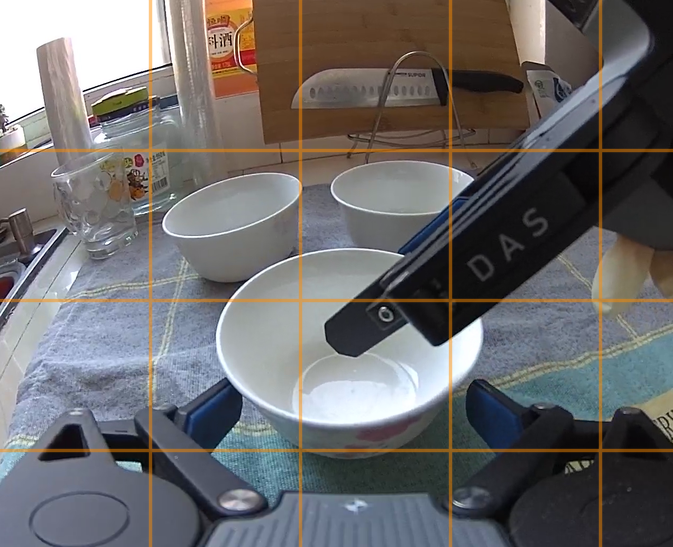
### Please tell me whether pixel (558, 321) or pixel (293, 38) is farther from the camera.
pixel (293, 38)

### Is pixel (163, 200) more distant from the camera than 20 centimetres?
yep

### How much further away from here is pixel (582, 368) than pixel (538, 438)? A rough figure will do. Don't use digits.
eleven centimetres

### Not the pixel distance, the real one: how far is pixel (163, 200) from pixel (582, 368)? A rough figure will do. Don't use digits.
forty-five centimetres

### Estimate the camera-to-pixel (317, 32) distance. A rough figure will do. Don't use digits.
forty-one centimetres

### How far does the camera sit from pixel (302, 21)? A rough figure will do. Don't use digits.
forty centimetres

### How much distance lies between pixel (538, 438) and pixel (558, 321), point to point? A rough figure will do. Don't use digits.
seventeen centimetres

